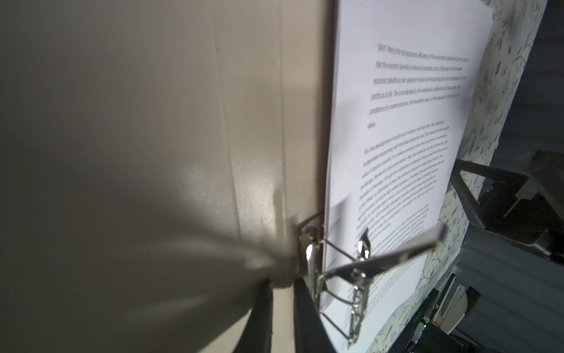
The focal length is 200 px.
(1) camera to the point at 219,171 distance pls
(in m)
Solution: Estimated at 0.062 m.
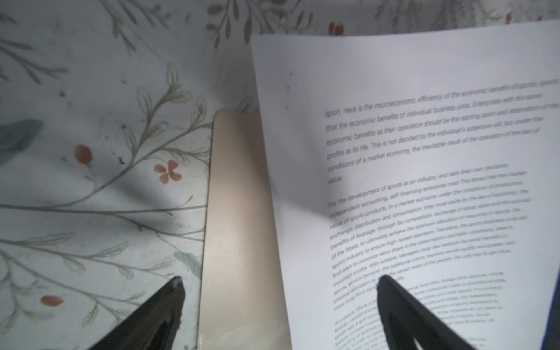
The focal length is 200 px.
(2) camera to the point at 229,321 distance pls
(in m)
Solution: Estimated at 0.154 m.
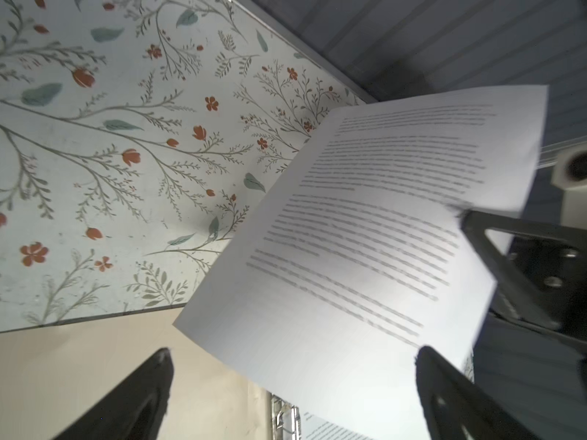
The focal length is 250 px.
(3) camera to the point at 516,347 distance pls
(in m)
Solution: Estimated at 0.603 m.
